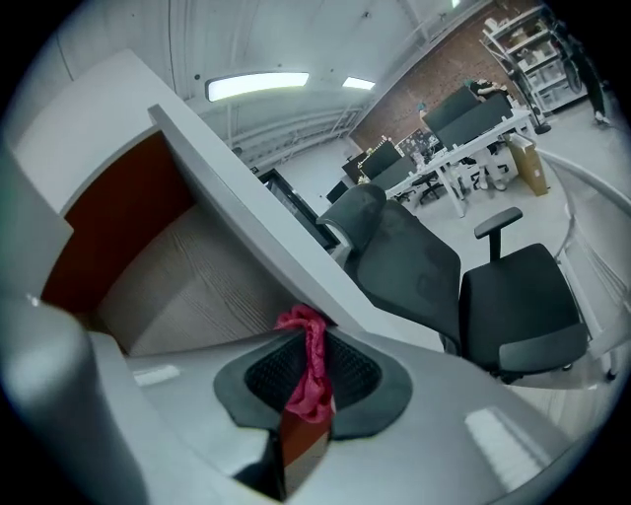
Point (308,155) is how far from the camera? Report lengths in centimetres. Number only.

361.9

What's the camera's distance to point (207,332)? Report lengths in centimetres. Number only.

15.8

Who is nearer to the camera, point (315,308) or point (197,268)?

point (315,308)

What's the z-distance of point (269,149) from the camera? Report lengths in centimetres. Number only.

278.5

